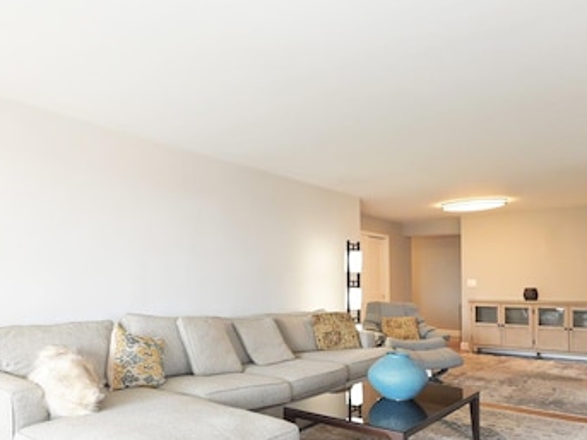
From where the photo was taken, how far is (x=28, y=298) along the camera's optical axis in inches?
125

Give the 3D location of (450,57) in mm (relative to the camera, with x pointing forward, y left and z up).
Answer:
(2709, -830, 848)

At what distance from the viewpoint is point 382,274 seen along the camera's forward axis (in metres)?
9.03

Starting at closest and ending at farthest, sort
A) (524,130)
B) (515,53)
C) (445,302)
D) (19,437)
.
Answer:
(19,437)
(515,53)
(524,130)
(445,302)

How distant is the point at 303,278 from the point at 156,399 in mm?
3297

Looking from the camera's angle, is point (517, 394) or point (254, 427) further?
point (517, 394)

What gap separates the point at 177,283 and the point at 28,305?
4.17 feet

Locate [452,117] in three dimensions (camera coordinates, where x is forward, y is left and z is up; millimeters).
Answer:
(3632, -1140, 721)

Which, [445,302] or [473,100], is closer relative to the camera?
[473,100]

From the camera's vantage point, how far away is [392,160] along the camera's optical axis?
4821mm

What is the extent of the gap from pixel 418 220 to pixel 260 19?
7.45 meters

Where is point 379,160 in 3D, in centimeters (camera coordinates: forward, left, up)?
(482, -82, 56)

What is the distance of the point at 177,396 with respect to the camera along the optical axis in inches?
105

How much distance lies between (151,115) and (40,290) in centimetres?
145

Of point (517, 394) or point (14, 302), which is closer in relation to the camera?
point (14, 302)

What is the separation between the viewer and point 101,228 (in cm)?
366

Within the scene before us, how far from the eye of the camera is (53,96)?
10.4 feet

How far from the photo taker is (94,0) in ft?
7.07

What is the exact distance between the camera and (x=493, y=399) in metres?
4.63

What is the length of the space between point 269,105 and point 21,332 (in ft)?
7.00

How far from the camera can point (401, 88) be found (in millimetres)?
3112

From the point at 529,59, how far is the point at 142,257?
9.85ft

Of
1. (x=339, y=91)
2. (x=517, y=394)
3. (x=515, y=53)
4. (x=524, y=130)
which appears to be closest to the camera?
(x=515, y=53)
